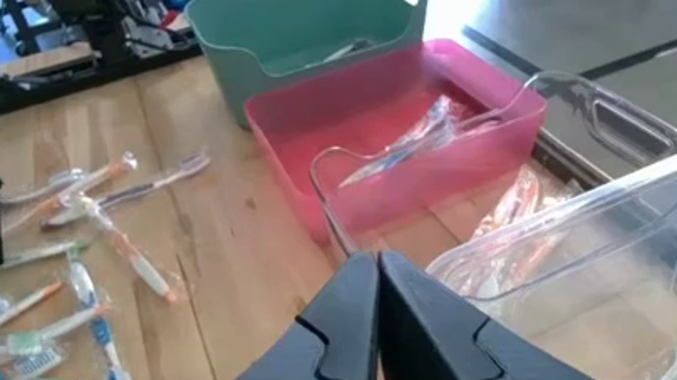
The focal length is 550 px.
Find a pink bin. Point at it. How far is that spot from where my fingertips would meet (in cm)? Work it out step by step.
Where the fingertips would meet: at (387, 279), depth: about 10.9 cm
Pink bin: at (346, 109), depth: about 62.8 cm
Forward = object depth - fingertip depth = 62.8 - 10.9 = 51.9 cm
Right of the fingertips: about 0.3 cm
Down from the fingertips: about -10.7 cm
Total distance = sqrt(forward^2 + right^2 + down^2) = sqrt(51.9^2 + 0.3^2 + (-10.7)^2) = 53.0 cm
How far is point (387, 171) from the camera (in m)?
0.466
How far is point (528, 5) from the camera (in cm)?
274.9
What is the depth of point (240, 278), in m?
0.473
